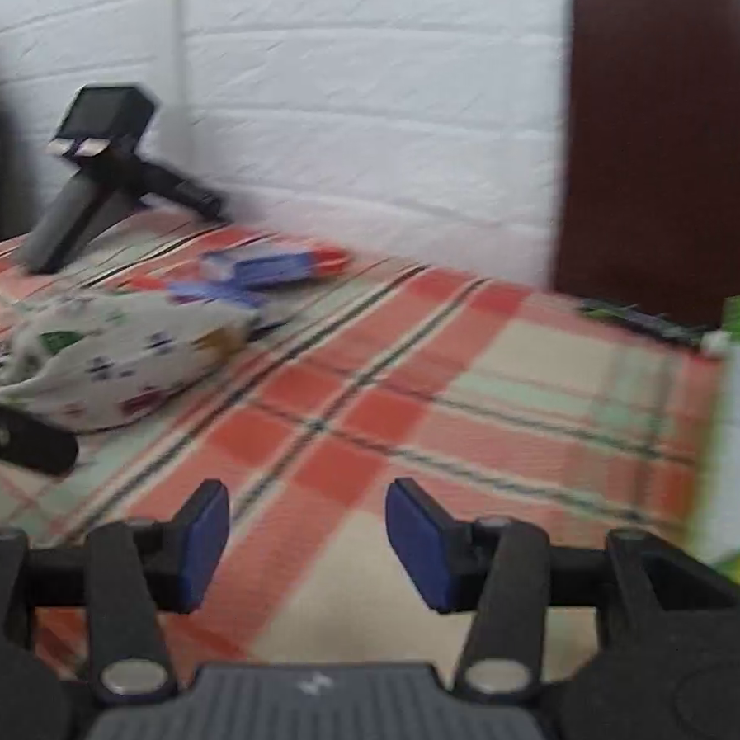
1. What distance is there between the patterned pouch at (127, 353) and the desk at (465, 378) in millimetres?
176 mm.
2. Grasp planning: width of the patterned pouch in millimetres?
65 mm.
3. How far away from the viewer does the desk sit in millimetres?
327 mm.
